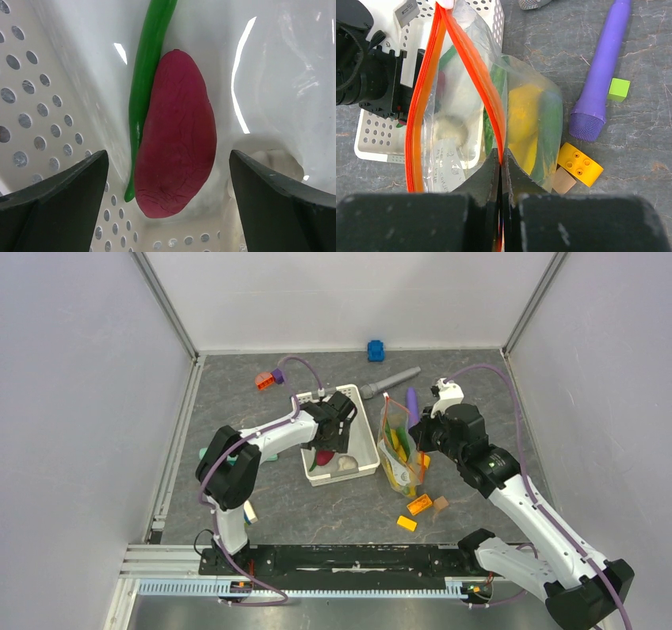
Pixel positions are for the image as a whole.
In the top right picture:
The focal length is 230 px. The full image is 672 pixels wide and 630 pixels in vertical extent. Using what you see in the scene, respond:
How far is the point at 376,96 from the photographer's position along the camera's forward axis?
0.27 metres

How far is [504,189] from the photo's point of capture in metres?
0.09

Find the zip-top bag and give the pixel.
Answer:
[455,131]

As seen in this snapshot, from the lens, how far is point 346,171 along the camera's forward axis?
447mm

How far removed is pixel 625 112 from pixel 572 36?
0.15 m

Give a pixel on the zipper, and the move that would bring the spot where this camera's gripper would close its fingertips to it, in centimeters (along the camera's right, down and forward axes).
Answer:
[475,67], offset (-1.3, -4.8, -2.8)

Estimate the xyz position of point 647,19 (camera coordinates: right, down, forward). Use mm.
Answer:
(223, -165, 352)

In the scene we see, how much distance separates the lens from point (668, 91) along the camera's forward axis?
32.6 cm

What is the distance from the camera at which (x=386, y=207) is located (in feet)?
0.11

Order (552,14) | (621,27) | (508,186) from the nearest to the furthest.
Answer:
(508,186)
(621,27)
(552,14)

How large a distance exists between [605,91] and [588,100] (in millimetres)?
30

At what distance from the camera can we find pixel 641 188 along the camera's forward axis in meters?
0.31

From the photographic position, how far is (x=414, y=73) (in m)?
0.29

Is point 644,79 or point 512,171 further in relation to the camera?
point 644,79

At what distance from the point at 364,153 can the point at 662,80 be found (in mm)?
456

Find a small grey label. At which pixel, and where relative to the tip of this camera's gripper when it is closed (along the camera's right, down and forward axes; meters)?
(407,10), offset (-0.114, -0.156, 0.121)

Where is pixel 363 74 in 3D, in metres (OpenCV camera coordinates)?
(-0.148, -0.055, 0.238)

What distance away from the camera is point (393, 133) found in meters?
0.41

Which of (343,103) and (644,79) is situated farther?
(644,79)

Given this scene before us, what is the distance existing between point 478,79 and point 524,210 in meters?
0.10
